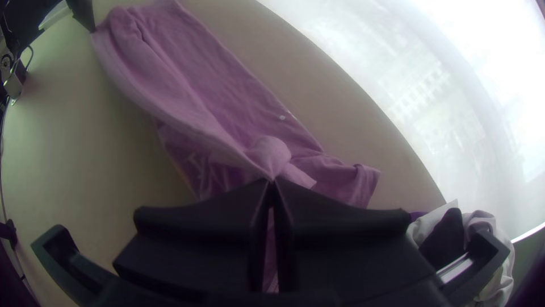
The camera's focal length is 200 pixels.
Depth check: is the surface at (x=367, y=196) in front of the shirt at (x=227, y=96) from the camera's point of view?
Answer: Yes
How much distance separates the camera from the surface at (x=394, y=157) in inches?
Answer: 11.4in
does the surface at (x=349, y=185) sit further than 6in away from the lens
Answer: Yes
In this picture, how far from the camera is the surface at (x=110, y=190) in inches?
Answer: 6.1in
What distance separates the surface at (x=346, y=78) from the camera in inches?
Answer: 13.8in
